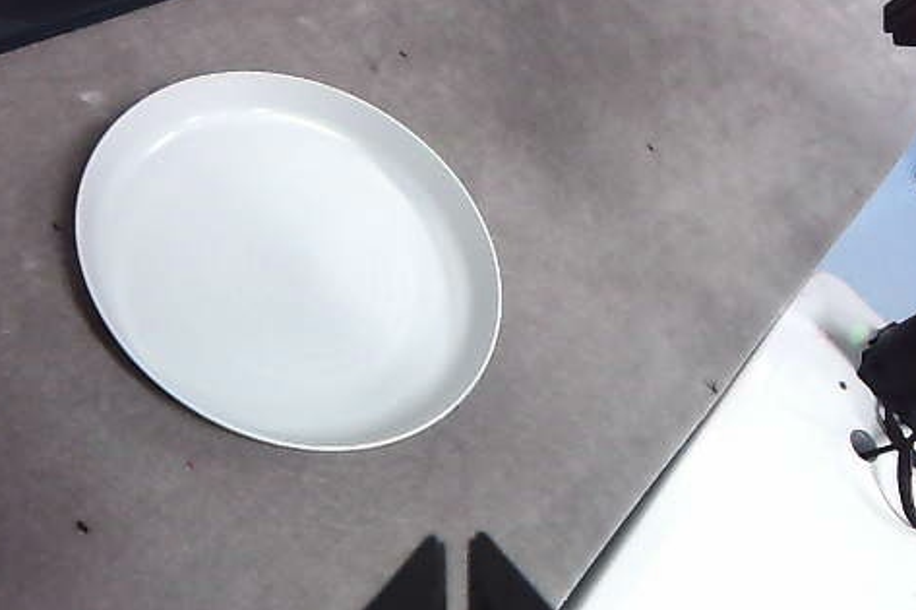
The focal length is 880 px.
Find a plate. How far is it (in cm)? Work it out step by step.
Position in the image: (291, 262)
Edges: (89, 161), (487, 360)
Size in the image = √((487 − 89)² + (360 − 161)²) = 445 px
True size ≈ 18.8 cm
Depth = focal length × true size / size in the image = 880 × 18.8 / 445 = 37.2 cm
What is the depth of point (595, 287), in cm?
47.8
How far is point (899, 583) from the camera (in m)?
0.478
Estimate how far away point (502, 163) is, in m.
0.487
